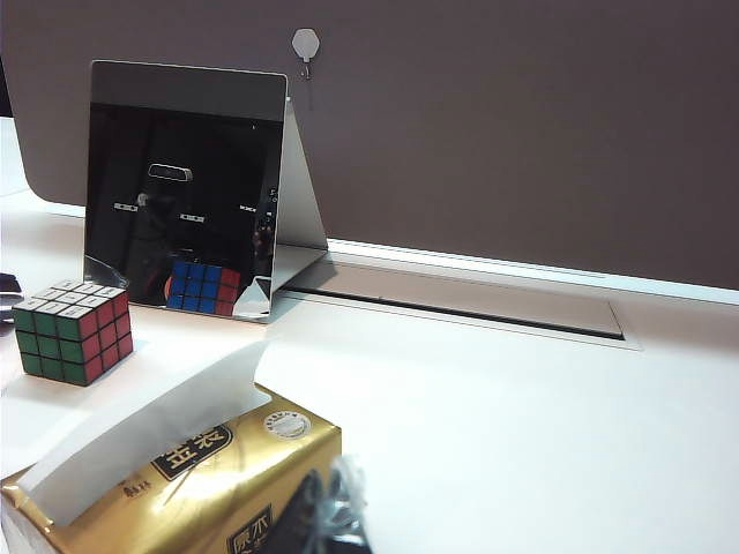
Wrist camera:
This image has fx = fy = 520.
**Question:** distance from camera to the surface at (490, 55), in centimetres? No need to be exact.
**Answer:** Around 57 cm.

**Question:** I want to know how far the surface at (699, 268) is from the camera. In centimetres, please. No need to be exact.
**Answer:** Around 62 cm.

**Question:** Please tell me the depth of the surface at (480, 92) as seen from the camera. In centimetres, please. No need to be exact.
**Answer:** Around 58 cm.

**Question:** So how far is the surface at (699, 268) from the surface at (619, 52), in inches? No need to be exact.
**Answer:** Around 10 in.

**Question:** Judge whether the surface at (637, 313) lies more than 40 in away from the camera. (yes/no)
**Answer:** No.

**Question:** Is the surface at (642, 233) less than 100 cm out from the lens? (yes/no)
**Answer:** Yes.

